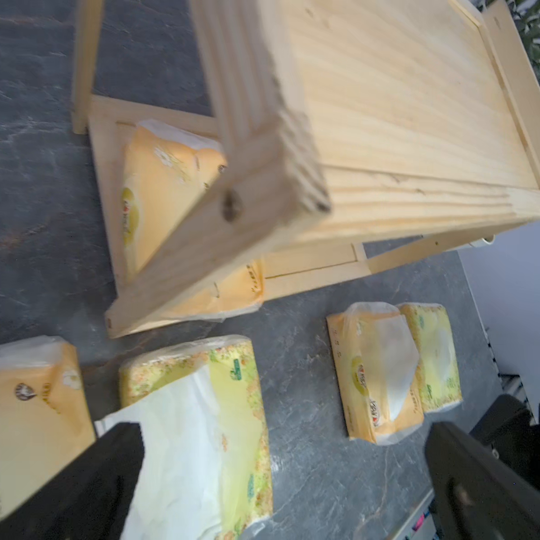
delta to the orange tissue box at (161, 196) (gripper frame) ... Left by 8.3 cm, up by 3.2 cm, forward by 14.9 cm
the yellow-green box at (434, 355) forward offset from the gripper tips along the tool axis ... 24.0 cm
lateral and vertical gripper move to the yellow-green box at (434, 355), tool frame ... Right by 20.3 cm, down by 18.7 cm
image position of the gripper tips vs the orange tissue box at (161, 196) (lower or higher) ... Lower
